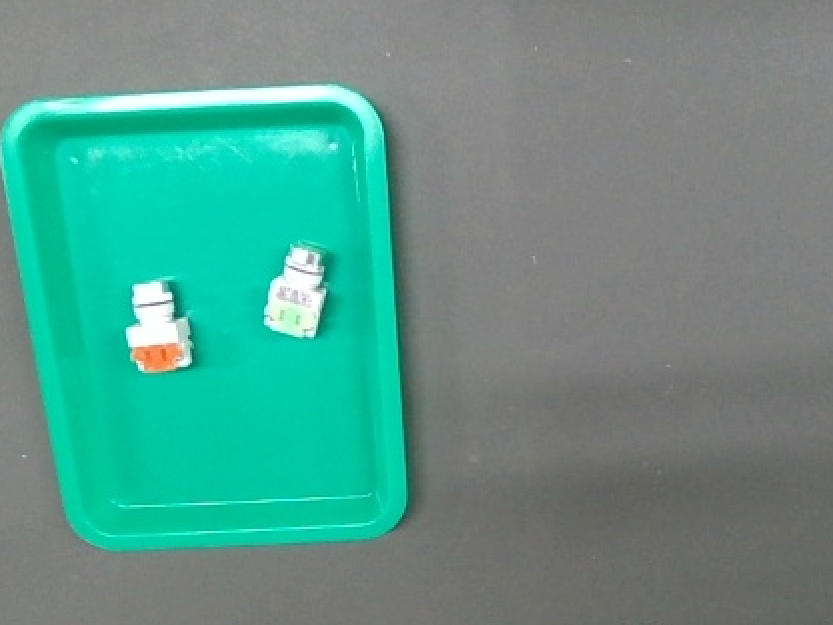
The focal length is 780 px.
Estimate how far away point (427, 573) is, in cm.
63.6
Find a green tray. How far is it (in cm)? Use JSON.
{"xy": [267, 443], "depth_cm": 60.5}
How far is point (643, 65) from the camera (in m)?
0.54
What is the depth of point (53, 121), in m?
0.52
